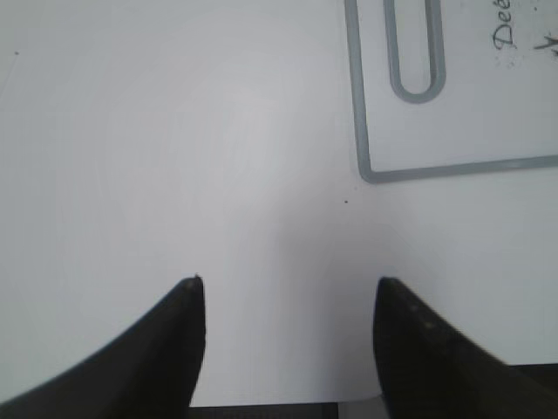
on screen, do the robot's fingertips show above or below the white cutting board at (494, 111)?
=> In the image, the robot's fingertips are below the white cutting board at (494, 111).
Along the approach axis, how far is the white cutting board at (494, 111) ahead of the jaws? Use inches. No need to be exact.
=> I'd say 9 inches.
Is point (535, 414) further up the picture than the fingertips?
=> No.
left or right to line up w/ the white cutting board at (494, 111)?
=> right
